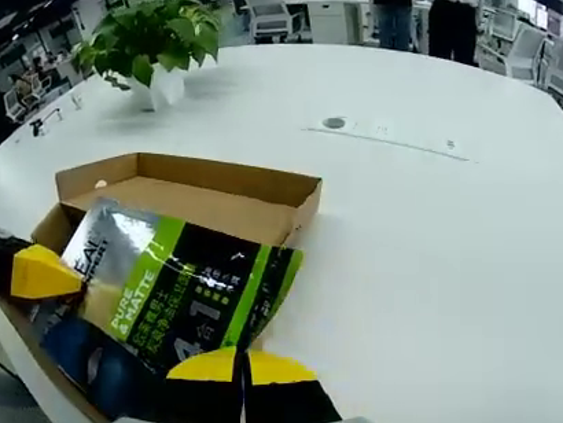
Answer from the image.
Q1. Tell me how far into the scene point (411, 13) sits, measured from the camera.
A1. 1986 millimetres

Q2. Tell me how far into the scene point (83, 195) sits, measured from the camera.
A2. 325 millimetres

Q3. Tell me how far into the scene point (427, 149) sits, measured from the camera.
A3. 425 millimetres

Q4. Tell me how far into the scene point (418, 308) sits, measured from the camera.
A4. 252 millimetres

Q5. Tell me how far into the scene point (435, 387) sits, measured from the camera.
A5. 194 millimetres

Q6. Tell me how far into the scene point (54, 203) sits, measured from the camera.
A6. 459 millimetres

